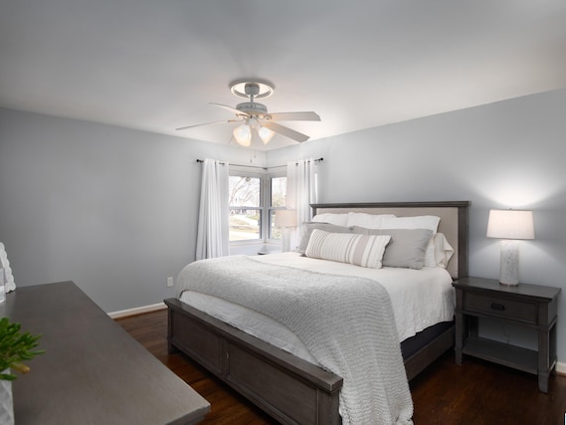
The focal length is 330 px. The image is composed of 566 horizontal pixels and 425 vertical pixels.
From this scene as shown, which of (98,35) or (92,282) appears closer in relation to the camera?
(98,35)

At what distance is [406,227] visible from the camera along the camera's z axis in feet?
10.5

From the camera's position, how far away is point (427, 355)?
2.54 meters

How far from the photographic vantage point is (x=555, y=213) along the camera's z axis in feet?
8.86

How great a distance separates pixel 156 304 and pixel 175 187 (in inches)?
60.2

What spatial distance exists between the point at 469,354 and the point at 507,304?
56 cm

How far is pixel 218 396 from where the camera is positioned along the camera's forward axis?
7.53 feet

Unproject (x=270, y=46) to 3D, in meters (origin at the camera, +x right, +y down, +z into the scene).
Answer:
(-0.08, -1.04, 2.04)

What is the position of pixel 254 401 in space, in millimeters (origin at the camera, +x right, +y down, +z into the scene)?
(-181, 1180, 2044)

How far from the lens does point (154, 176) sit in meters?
4.14

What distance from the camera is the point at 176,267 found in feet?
14.4

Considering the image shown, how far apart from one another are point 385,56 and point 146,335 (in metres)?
3.31

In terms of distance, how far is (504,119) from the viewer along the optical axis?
2950mm

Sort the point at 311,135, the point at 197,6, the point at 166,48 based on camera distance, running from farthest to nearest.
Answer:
the point at 311,135 → the point at 166,48 → the point at 197,6

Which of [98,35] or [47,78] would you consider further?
[47,78]

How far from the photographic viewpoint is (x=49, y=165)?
3.41m

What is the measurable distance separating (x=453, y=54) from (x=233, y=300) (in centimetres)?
220

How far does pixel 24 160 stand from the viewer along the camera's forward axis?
129 inches

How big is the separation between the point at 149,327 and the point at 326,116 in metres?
2.99

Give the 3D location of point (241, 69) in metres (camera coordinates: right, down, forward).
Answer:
(-0.30, -1.03, 2.35)

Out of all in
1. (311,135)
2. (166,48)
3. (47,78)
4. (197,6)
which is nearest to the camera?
(197,6)

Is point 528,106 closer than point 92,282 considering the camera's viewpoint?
Yes

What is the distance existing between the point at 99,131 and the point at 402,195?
3.50 metres
